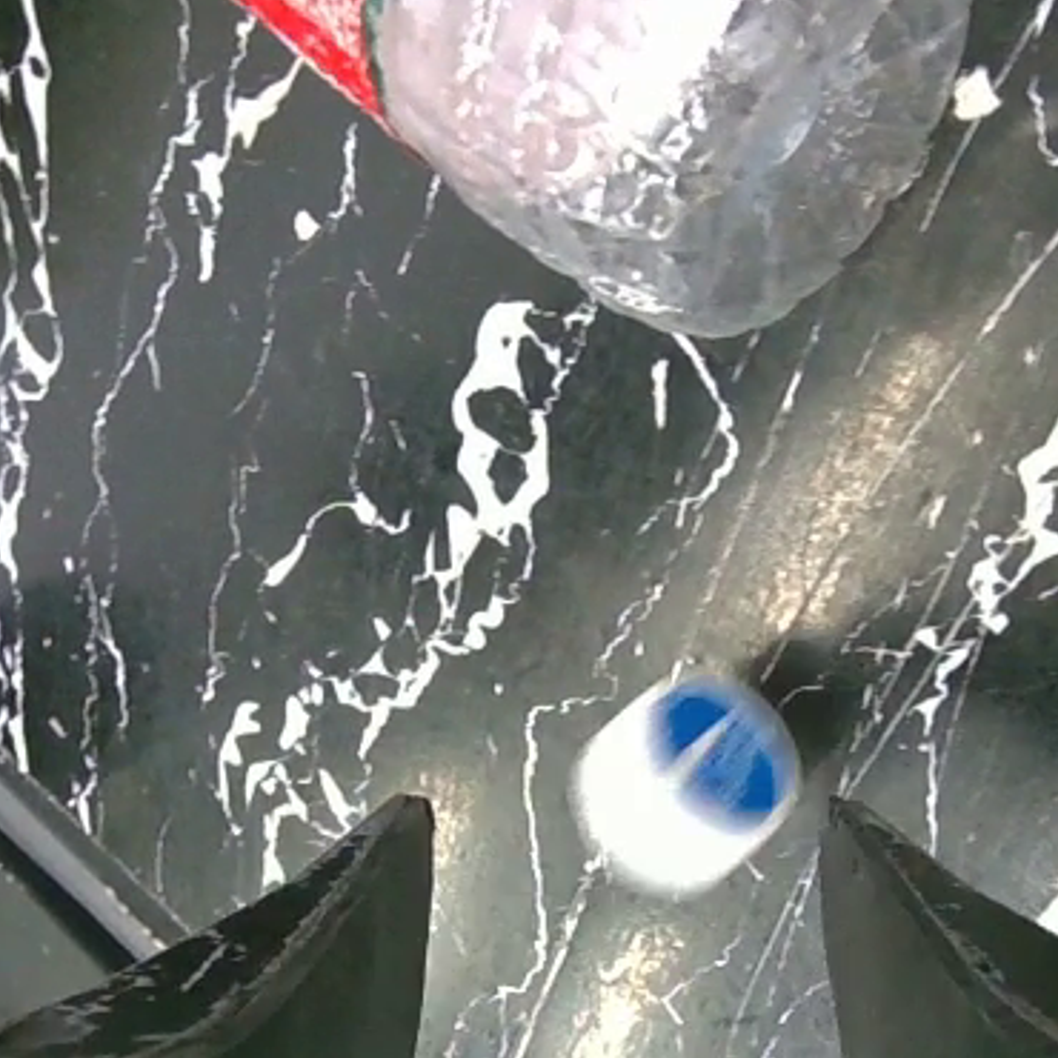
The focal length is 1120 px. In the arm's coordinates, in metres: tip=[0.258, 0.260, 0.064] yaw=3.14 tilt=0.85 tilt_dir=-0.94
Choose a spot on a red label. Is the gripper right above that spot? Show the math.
Red label: pixel (338, 44)
Going straight down, the gripper lands at: (750, 773)
Error right in the picture ≈ -0.034 m
Error up in the picture ≈ 0.099 m
Picture right, in the arm's axes = (cos(yaw), sin(yaw)) = (cos(3.14), sin(3.14)) = (-1.000, 0.002)
Picture up, in the arm's axes = (-sin(yaw), cos(yaw)) = (-0.002, -1.000)
Move = error right × picture right + error up × picture up = -0.034 × (-1.000, 0.002) + 0.099 × (-0.002, -1.000) = (0.034, -0.099) m
New position = tip + move = (0.258, 0.260) + (0.034, -0.099) = (0.292, 0.161) m
Length of the move = √(0.034² + (-0.099)²) = 0.105 m
Lined up (within 0.02 m)? 0.105 ≥ 0.02, so no
